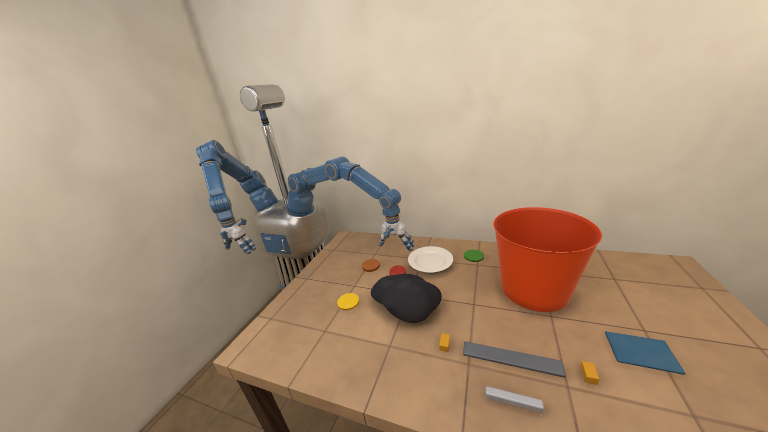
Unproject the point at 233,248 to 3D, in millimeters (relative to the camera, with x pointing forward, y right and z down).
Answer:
(2054, -1139, 246)

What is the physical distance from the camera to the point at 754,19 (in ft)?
3.144

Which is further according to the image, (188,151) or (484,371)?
(188,151)

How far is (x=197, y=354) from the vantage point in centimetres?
183.0

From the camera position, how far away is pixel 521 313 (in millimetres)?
990

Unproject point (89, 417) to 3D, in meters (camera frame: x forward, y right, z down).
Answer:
(1.336, -1.449, 0.992)

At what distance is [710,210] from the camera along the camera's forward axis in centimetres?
123.8

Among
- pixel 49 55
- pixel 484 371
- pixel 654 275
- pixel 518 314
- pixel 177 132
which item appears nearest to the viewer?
pixel 484 371

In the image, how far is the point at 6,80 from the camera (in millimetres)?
1063

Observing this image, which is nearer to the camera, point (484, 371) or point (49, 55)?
point (484, 371)

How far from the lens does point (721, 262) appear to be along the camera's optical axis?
4.305 ft

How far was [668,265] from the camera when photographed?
44.14 inches

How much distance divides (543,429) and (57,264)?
195.4 centimetres

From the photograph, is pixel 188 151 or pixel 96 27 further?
pixel 188 151

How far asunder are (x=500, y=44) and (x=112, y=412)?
8.735 ft

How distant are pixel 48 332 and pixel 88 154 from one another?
815mm

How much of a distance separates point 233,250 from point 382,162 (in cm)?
132.9

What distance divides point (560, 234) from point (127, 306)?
214.9 centimetres

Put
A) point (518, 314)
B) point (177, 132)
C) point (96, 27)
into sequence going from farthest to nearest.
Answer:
point (177, 132) → point (96, 27) → point (518, 314)

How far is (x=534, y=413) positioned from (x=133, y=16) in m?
2.420

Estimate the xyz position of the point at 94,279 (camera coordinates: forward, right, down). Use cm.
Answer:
(133.0, -141.9, 31.1)

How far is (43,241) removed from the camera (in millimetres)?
1171

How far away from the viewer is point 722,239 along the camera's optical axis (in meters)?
1.271
